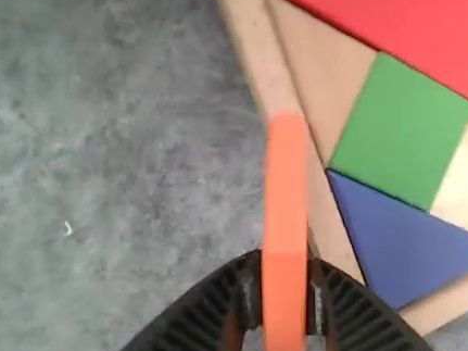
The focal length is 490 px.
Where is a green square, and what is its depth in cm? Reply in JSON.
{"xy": [408, 121], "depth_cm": 14.9}
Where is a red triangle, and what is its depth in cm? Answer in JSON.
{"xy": [437, 1], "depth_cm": 14.6}
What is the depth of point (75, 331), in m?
0.13
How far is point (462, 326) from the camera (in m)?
0.18
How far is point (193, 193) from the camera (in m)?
0.14
